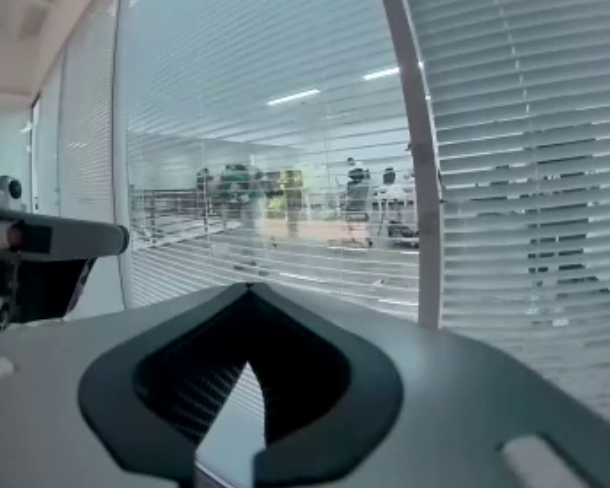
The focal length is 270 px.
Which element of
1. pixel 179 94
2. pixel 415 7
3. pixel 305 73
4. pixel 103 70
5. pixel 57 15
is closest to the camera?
pixel 415 7

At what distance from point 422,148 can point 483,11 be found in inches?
9.76

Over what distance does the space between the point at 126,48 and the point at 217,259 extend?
2.888 feet

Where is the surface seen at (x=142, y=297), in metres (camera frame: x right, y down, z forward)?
(-0.595, 0.232, 0.936)

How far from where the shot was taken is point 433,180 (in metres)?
0.406

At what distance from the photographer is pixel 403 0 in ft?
1.070

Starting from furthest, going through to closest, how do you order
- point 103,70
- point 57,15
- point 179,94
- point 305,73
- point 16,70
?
point 16,70 → point 57,15 → point 103,70 → point 179,94 → point 305,73

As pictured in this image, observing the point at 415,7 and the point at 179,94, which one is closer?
the point at 415,7

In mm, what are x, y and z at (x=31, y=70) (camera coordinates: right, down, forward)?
(-3127, -1745, 1653)

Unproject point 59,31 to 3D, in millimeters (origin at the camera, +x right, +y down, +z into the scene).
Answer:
(-1877, -1496, 1081)

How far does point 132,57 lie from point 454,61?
102.3 cm

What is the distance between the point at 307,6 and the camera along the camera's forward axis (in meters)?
0.401

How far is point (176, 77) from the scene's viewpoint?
1.999ft

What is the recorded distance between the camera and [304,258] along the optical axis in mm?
567

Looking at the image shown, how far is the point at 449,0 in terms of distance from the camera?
30.2 cm

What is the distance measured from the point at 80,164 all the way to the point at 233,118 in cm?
109.4

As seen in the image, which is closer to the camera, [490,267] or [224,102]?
[490,267]

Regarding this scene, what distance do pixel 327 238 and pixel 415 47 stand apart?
376mm

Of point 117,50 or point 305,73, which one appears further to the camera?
point 117,50

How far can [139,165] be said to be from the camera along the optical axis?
2.549ft

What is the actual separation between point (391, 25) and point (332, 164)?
26.7 centimetres

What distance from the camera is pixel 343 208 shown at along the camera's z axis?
1.642ft

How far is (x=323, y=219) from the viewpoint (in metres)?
0.524
